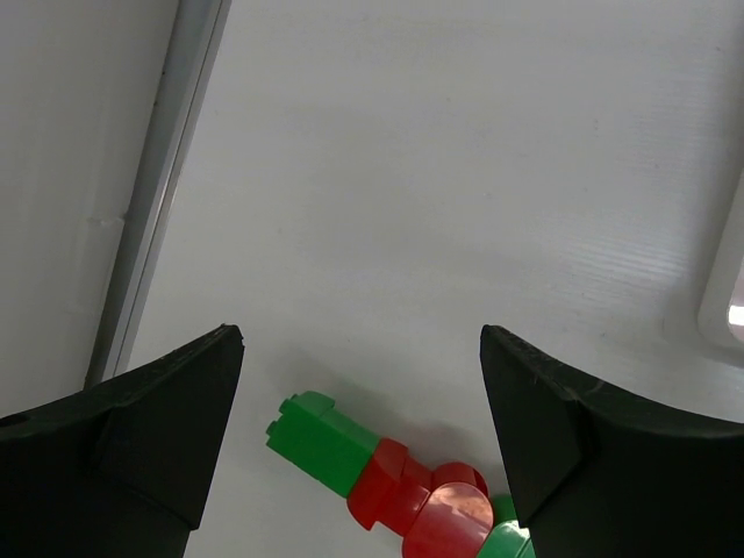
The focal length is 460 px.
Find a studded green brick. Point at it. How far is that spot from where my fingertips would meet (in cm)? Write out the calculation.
Where the fingertips would meet: pixel (357, 335), depth ≈ 14.9 cm
Studded green brick: pixel (314, 436), depth ≈ 26.6 cm
Ahead = object depth - fingertip depth = 26.6 - 14.9 = 11.7 cm
Right of the fingertips ≈ -3.0 cm
Down from the fingertips ≈ 7.2 cm
Straight-line distance = √(ahead² + right² + down²) = √(11.7² + (-3.0)² + 7.2²) = 14.1 cm
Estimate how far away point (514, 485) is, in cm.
11.3
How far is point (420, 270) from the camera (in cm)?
31.5
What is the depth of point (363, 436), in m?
0.279
